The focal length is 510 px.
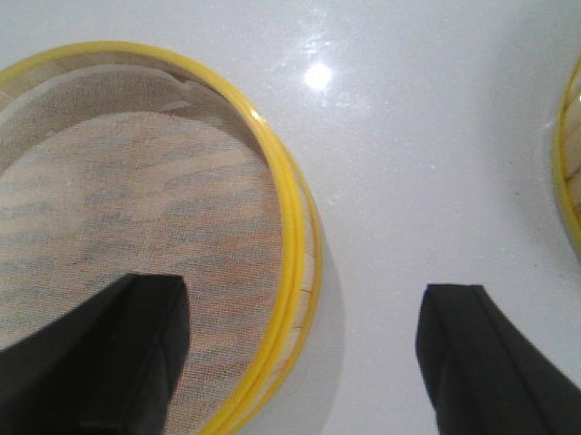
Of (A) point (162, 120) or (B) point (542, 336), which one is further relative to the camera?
(A) point (162, 120)

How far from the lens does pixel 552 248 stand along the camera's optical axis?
0.264 metres

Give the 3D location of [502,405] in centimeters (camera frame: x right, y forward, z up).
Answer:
(3.1, 7.6, -2.7)

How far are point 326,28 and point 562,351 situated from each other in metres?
0.222

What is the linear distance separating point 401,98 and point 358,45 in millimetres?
44

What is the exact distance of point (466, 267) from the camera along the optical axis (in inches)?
10.68

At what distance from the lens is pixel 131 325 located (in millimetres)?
97

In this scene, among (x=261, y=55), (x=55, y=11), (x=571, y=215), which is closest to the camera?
(x=571, y=215)

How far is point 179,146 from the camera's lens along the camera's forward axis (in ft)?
0.954

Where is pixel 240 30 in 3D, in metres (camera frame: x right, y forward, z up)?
(-0.032, 0.329, 0.120)

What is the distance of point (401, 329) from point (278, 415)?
0.079m

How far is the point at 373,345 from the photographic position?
0.273 m

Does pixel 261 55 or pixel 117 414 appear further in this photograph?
pixel 261 55

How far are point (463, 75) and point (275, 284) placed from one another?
0.160 m

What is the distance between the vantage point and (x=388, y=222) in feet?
0.935

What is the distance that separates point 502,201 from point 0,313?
0.281 m

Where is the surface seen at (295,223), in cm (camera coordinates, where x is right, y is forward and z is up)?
(0.2, 23.3, -0.3)

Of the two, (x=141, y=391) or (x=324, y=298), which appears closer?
(x=141, y=391)

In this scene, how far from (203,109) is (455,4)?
0.527 feet

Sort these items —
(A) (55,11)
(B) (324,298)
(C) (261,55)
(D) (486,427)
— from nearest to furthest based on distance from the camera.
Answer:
(D) (486,427) < (B) (324,298) < (C) (261,55) < (A) (55,11)

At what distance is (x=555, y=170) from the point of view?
0.266 meters

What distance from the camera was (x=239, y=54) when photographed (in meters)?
0.326

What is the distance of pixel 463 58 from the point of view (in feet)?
0.963
